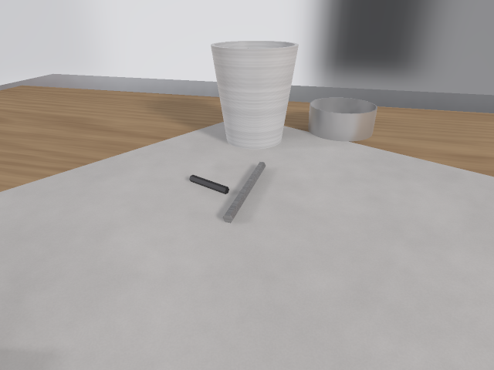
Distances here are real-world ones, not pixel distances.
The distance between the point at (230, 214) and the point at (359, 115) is 18.8cm.
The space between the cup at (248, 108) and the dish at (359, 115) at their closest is 3.1cm.
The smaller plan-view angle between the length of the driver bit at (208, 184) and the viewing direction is 53 deg.
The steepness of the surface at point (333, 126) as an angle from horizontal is 89 deg.
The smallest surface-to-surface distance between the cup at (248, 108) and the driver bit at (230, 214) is 4.2cm.
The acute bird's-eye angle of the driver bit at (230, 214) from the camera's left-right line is 73 deg.
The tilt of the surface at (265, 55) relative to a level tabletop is 83 deg.
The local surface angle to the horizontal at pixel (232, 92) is 82 deg.
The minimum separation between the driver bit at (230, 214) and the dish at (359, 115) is 9.6cm.
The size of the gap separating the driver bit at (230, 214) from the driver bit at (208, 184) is 0.9cm.
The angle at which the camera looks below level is 27 deg.
